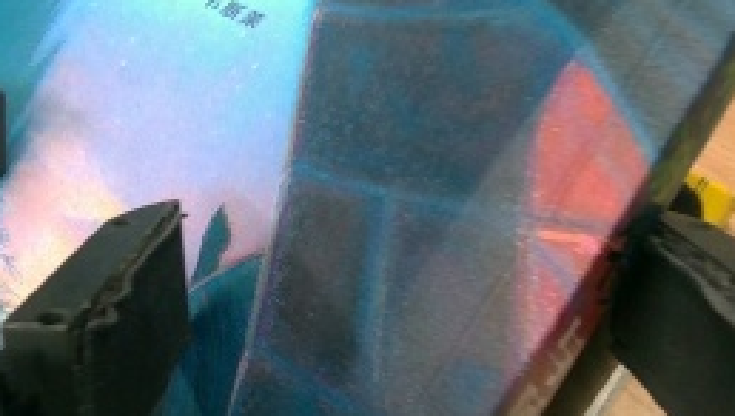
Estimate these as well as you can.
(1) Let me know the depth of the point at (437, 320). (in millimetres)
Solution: 81
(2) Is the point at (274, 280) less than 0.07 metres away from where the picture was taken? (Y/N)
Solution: N
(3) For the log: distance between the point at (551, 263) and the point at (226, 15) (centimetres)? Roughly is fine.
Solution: 9
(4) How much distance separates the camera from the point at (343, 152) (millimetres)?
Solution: 97
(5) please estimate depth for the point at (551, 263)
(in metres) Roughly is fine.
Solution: 0.08
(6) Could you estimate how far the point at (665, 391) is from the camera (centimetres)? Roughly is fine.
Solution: 8
